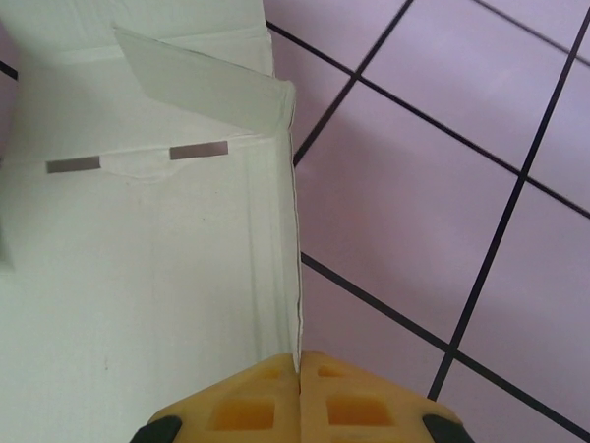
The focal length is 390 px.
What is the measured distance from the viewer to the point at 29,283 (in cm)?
12.0

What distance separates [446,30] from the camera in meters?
0.228

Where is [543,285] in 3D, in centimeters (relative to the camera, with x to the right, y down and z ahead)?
(11.5, 3.0, 17.8)

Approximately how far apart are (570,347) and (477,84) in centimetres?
14.1

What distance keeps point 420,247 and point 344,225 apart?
36 millimetres

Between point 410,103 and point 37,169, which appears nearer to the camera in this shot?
point 37,169

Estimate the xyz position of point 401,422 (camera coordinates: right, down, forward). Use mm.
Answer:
(17, 32, 60)

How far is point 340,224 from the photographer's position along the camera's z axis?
17.4 centimetres

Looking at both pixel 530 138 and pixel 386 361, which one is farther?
pixel 530 138

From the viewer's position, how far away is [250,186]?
0.126 meters

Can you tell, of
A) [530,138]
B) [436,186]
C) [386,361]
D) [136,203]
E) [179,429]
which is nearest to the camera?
[179,429]

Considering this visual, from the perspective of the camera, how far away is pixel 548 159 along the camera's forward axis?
0.205 m

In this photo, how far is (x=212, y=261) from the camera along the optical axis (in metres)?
0.118

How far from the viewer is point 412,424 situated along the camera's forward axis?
0.060 m

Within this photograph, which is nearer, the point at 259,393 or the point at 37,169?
the point at 259,393

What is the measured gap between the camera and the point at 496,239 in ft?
0.601

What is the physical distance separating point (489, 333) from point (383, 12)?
0.181m

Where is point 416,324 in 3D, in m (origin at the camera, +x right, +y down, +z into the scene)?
(0.051, 0.043, 0.163)

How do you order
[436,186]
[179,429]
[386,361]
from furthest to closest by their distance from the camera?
1. [436,186]
2. [386,361]
3. [179,429]

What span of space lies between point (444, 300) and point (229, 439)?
13.4cm

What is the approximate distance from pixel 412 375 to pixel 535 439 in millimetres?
55

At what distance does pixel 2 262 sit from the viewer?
0.402 feet

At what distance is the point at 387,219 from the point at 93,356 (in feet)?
0.420
